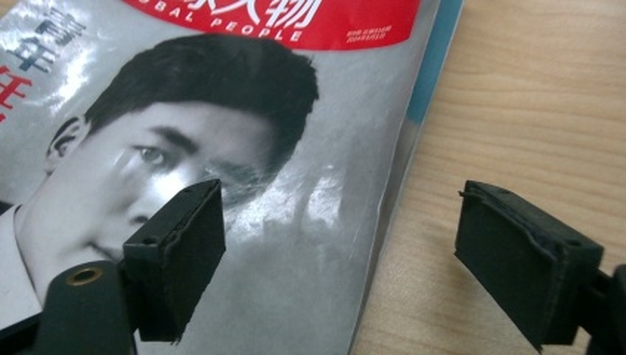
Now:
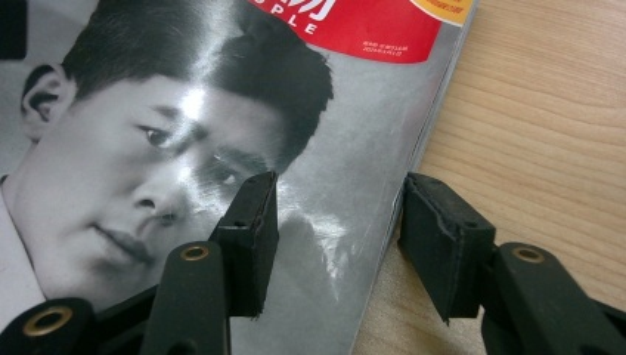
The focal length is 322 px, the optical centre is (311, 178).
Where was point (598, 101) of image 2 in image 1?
[482, 66]
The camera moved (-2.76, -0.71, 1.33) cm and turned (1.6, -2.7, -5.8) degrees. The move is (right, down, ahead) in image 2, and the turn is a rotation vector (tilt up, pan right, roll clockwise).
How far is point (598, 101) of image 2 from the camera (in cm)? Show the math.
In image 1: (482, 66)
Lens distortion: small
With the camera's turn undone = (482, 66) rotated by (-1.6, 2.7, 5.8) degrees = (511, 92)
Parallax in x = 511 - 598 = -87 px
Pixels from centre = 511 - 311 = 200 px
Depth = (focal length × move right - pixels from centre × move ahead) / parallax = (322 × (-2.76) - 200 × 1.33) / (-87) = (-888.72 - 266) / (-87) = -1154.72 / (-87) = 13.3 cm
